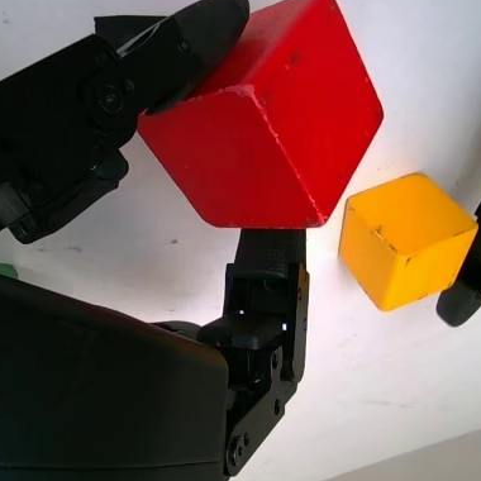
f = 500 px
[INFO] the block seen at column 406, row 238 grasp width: 69 millimetres
